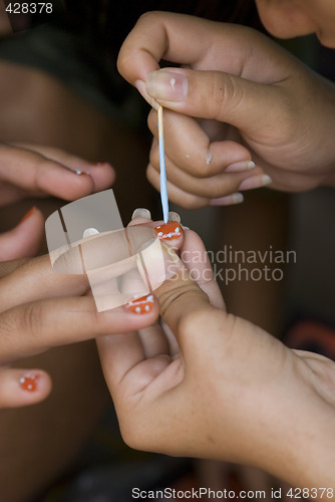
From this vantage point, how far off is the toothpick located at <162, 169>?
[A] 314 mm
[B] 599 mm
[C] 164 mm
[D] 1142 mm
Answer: A
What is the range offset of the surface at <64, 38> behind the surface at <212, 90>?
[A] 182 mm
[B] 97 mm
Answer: B
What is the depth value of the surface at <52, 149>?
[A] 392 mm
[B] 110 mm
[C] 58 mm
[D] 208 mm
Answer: A
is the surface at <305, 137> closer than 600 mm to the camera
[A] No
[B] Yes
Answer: B
